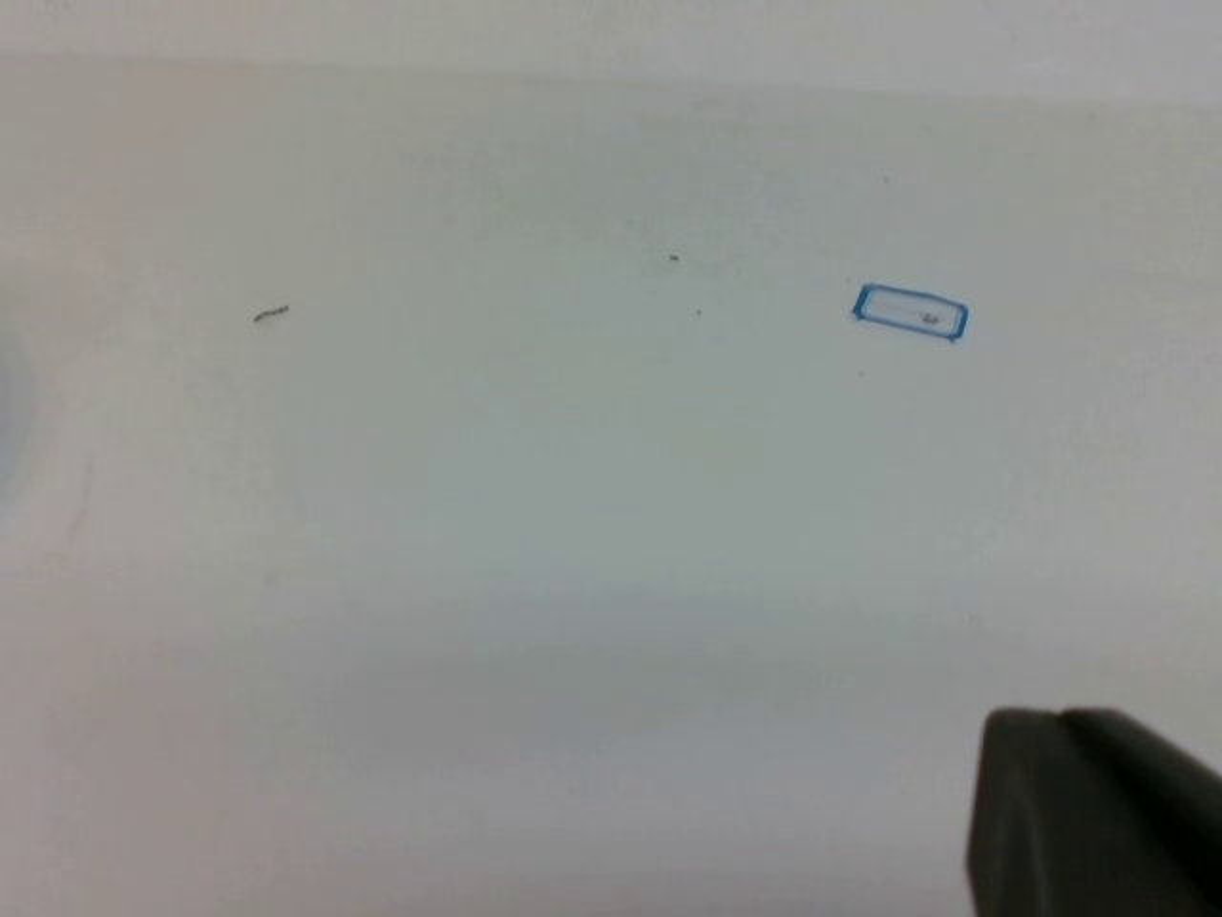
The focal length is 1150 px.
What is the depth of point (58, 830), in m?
0.256
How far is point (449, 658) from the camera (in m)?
0.292
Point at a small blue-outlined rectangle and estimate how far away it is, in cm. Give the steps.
Location: (913, 312)
Endpoints: (858, 298), (964, 323)
Size in pixels = √((964 − 858)² + (323 − 298)²) = 109 px
Real size ≈ 3.4 cm
Depth = focal length × real size ÷ size in pixels = 1150 × 3.4 ÷ 109 = 35.9 cm
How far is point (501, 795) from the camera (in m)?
0.264
